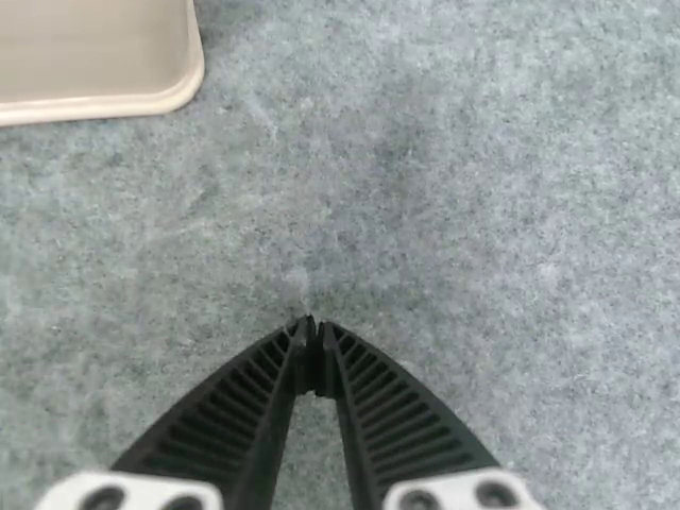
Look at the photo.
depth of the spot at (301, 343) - 11cm
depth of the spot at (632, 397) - 16cm
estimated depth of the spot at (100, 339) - 13cm
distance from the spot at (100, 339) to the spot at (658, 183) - 20cm
